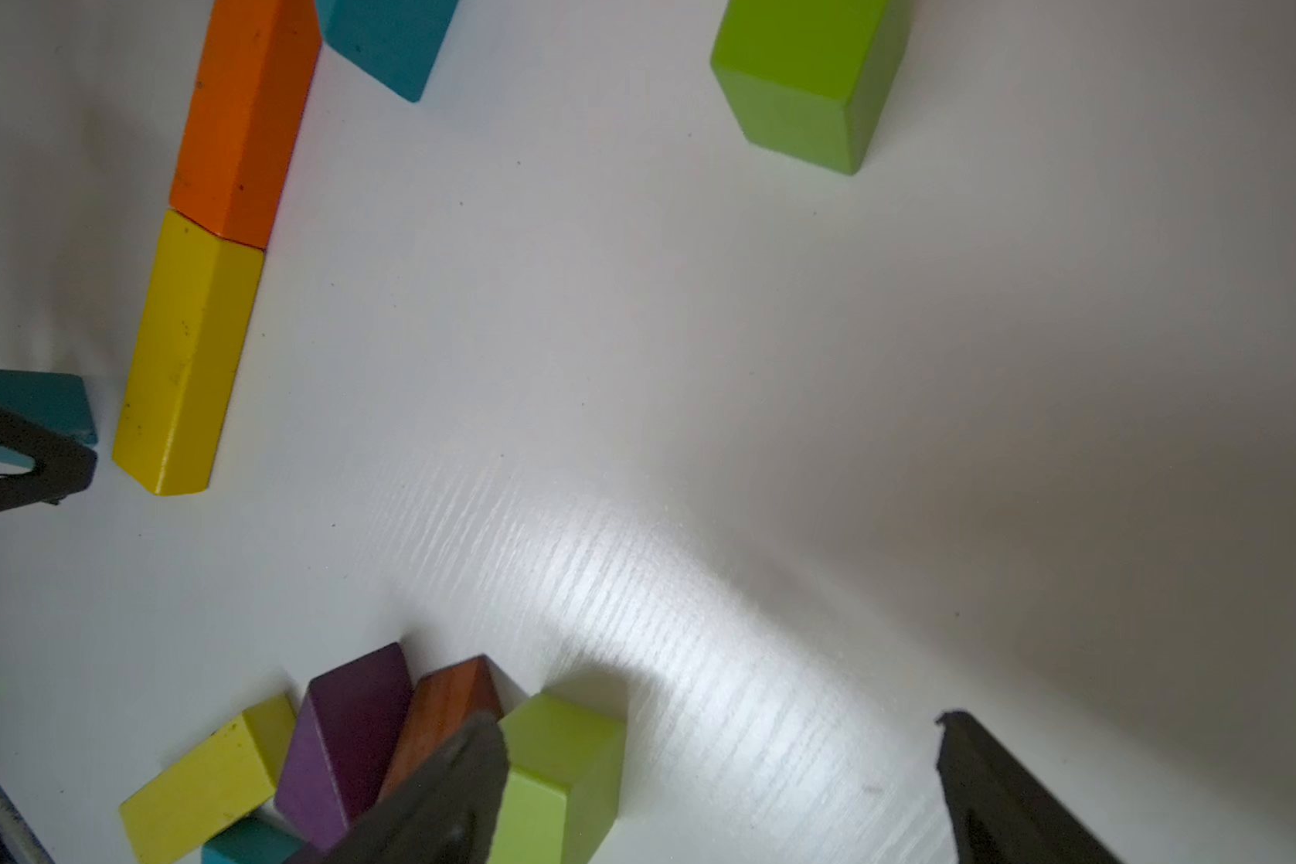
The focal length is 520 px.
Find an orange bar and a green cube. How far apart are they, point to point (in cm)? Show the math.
Orange bar: at (259, 59), depth ≈ 16.2 cm
Green cube: at (557, 812), depth ≈ 12.0 cm
Offset in the image plane ≈ 21.9 cm
Depth offset = 16.2 - 12.0 = 4.2 cm
Straight-line distance = sqrt(offset in the image plane^2 + depth offset^2) = sqrt(21.9^2 + 4.2^2) = 22.3 cm
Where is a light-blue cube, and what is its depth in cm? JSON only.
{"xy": [387, 32], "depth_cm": 14.3}
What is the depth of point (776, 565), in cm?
13.3
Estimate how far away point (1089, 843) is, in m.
0.067
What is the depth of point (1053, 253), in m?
0.113
